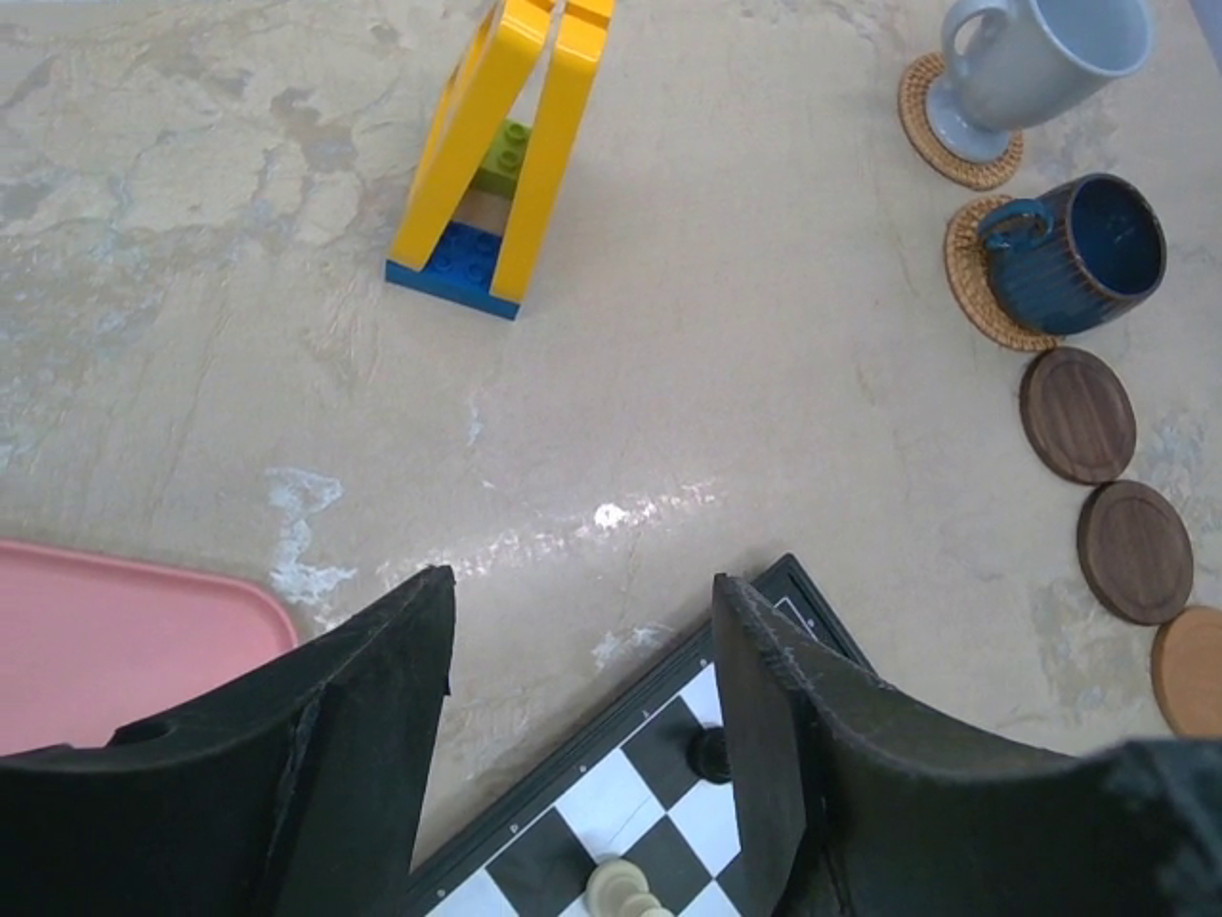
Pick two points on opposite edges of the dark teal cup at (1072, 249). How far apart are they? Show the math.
True size ≈ 8.1 cm
Opposite edges: (1052, 189), (1098, 323)
Size in pixels = √((1098 - 1052)² + (323 - 189)²) = 142 px
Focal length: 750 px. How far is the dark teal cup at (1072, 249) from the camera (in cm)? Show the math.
Distance from the camera = focal length × true size / size in pixels = 750 × 8.1 / 142 = 42.8 cm
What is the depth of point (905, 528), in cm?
41.4
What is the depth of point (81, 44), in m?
0.333
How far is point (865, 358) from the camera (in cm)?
43.1
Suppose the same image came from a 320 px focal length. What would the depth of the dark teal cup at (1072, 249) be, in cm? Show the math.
Distance from the camera = focal length × true size / size in pixels = 320 × 8.1 / 142 = 18.3 cm
